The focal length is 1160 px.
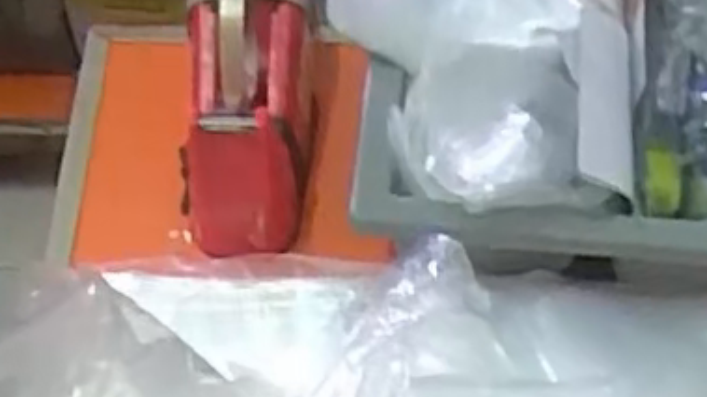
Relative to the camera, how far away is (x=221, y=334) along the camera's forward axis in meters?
0.619

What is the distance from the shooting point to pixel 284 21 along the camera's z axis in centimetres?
68.0

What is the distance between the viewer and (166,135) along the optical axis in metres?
0.925

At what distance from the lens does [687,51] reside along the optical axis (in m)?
0.613

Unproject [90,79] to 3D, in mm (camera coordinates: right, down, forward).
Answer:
(-181, -82, 790)

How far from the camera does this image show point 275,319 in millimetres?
624

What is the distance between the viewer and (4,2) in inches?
59.76

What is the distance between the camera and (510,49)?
0.608 meters

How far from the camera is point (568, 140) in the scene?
0.606m

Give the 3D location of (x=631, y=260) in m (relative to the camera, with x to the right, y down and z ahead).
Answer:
(0.147, 0.033, 0.622)

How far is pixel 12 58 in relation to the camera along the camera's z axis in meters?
1.554

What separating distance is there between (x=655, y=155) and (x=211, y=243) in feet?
0.823

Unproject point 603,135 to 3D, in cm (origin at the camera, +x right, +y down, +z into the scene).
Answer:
(13.3, -3.4, 62.7)
